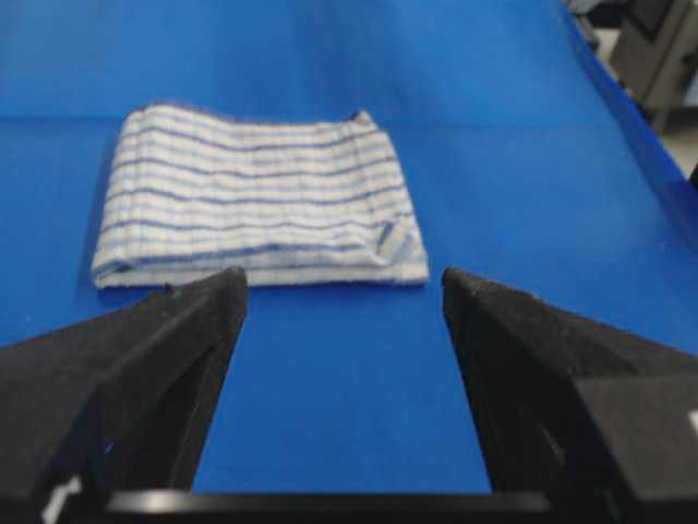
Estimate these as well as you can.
[request] Give me the range from the camera to the surface at (208,240).
[reply] 39.4 centimeters
[request] Locate the towel and estimate the distance from the camera (cm). Don't guess: give "unknown" if it isn't shown.
[reply] (260,199), 43.0 centimeters
[request] For my depth test, please say which of the surface at (561,195) and the surface at (278,345) is the farther object.
[reply] the surface at (561,195)
